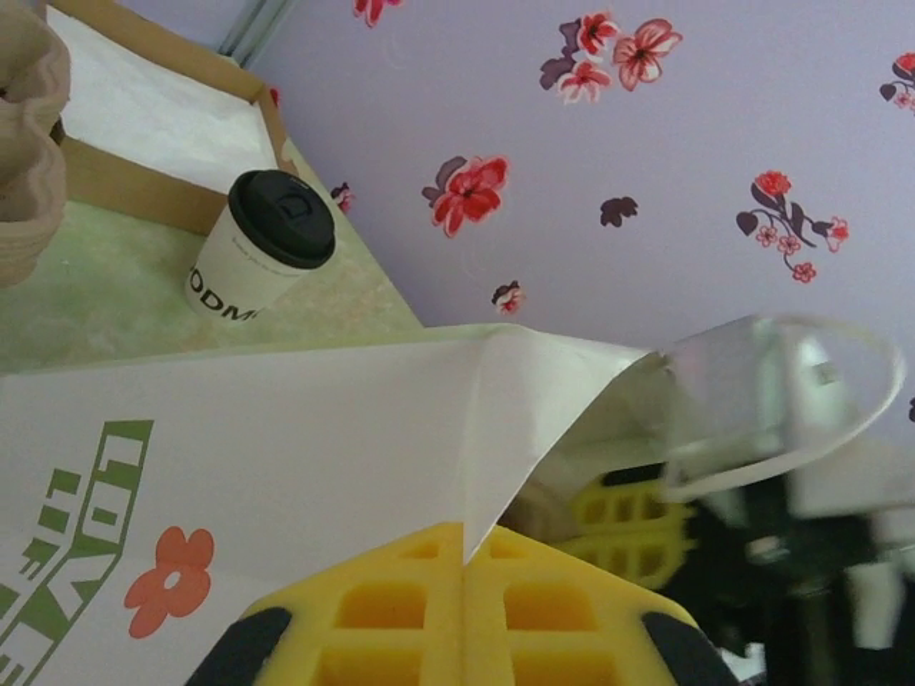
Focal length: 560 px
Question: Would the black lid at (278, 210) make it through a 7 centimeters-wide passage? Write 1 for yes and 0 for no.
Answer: 0

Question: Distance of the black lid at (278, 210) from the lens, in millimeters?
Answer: That's 399 millimeters.

